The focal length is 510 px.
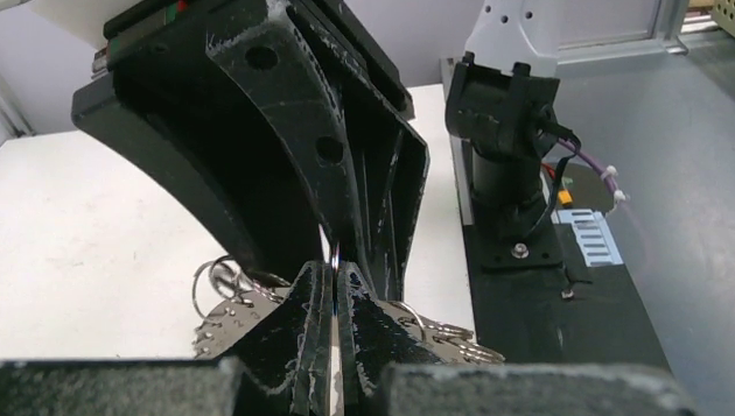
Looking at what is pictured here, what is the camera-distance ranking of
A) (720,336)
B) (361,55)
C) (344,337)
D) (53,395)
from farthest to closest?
(720,336), (361,55), (344,337), (53,395)

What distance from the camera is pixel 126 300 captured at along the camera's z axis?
49.6 centimetres

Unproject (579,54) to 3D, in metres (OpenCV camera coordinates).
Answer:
(0.312, -0.227, 0.763)

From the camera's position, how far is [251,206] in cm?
17.6

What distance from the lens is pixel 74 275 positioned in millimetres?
537

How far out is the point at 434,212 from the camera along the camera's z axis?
1.769 feet

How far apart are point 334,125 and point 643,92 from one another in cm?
65.3

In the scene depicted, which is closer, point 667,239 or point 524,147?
point 524,147

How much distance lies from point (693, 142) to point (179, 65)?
61.0 centimetres

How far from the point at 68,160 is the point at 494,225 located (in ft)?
2.04

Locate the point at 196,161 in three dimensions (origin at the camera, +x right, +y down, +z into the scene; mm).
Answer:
(-54, -15, 157)

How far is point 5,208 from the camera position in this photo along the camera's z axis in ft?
2.16

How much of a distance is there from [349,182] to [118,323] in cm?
41.6

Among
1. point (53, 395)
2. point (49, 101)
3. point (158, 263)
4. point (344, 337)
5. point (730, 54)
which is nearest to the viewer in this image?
point (53, 395)

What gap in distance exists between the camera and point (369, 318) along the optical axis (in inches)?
3.84

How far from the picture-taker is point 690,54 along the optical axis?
72.6 cm

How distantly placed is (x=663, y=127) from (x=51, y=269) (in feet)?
2.38

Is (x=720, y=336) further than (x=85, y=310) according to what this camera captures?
No

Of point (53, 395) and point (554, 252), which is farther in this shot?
point (554, 252)

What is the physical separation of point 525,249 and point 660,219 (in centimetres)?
14.4

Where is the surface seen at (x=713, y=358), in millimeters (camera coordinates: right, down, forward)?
(257, 112, 385)

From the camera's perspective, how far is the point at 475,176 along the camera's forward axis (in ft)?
1.67

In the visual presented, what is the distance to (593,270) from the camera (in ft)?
1.49
